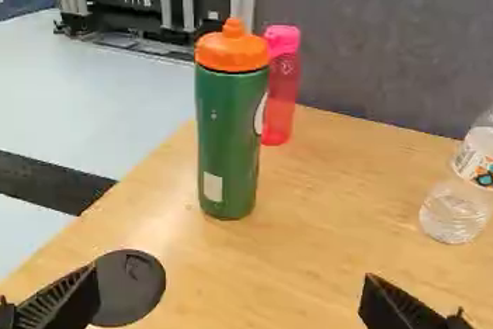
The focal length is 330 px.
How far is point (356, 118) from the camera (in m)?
0.65
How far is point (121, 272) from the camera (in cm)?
36.1
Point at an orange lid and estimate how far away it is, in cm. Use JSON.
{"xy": [232, 51], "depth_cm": 29.5}
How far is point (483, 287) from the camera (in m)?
0.36
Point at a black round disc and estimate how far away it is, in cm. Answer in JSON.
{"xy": [129, 288], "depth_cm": 34.5}
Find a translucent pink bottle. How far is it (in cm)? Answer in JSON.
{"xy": [281, 97], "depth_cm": 50.6}
